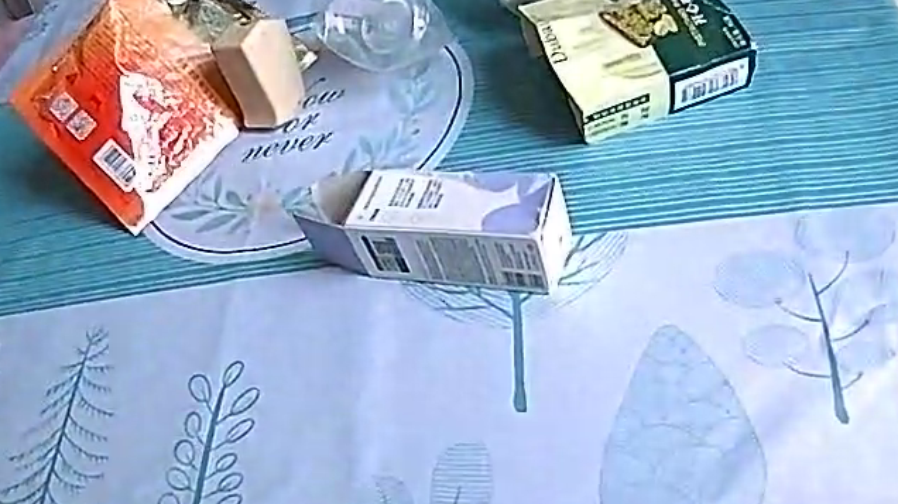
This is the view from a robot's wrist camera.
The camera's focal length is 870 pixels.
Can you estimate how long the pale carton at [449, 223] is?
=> about 11.7 centimeters
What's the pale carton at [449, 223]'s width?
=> about 4.7 centimeters
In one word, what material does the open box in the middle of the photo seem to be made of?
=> Cardboard
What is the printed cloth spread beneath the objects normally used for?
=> It is used to cover and protect a table.
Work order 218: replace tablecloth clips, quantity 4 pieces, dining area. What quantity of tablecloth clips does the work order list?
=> 4 pieces
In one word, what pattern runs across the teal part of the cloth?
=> Stripes
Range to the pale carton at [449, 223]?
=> about 33.4 centimeters
